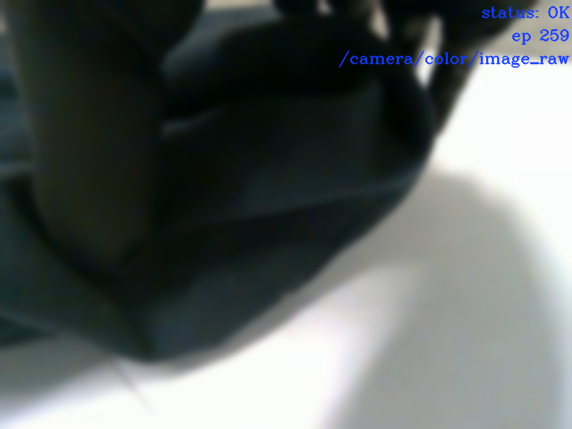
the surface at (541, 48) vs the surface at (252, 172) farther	surface at (541, 48)
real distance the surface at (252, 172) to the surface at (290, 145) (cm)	1.3
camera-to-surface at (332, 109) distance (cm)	9.4
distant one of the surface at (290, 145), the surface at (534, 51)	surface at (534, 51)
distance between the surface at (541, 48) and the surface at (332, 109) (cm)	47.7
